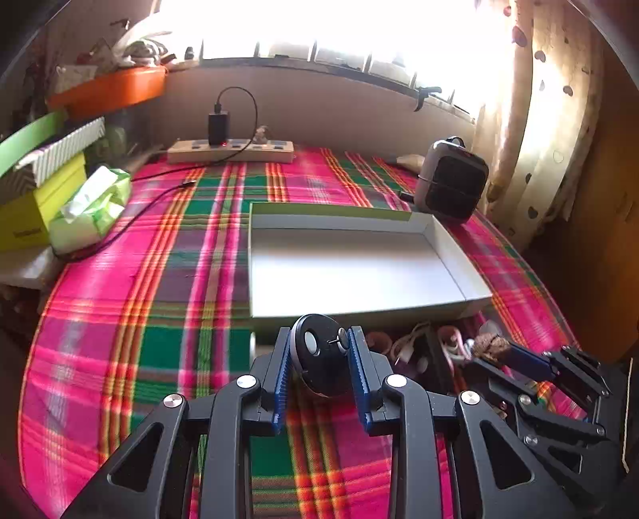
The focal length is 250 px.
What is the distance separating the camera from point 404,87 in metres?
0.485

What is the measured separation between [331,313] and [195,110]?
22.86 inches

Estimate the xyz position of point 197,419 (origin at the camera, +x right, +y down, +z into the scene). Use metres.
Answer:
(-0.040, 0.049, 0.063)

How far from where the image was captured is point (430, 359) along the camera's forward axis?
165 mm

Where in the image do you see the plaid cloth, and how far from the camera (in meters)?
(159, 299), 0.184 meters

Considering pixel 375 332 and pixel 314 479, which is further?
pixel 375 332

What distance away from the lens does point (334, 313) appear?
0.538 feet

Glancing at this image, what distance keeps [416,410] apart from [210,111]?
0.644 metres

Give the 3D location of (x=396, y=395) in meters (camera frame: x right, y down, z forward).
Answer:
(0.026, 0.042, 0.071)

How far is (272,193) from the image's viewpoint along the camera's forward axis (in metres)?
0.338

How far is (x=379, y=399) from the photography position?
0.238ft

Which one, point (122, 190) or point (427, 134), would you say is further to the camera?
point (427, 134)

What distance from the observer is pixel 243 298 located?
8.01 inches

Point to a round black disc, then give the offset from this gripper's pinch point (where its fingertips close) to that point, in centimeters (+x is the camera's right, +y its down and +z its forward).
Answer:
(320, 359), offset (0.1, 0.5, -2.5)

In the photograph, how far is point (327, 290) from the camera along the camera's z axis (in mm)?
224

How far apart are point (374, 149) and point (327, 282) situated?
51.6 cm

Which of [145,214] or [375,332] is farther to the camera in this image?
[145,214]

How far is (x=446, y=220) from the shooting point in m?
0.387

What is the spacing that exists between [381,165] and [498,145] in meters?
0.318
